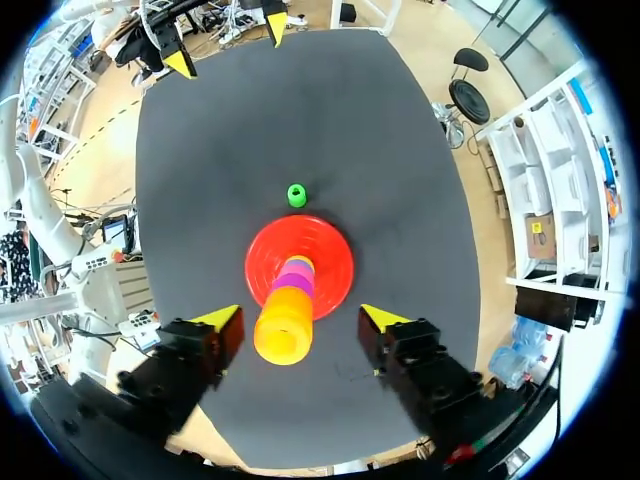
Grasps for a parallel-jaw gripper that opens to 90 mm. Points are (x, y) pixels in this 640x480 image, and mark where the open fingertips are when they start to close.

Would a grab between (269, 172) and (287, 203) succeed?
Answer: No

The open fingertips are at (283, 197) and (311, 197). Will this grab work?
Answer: Yes

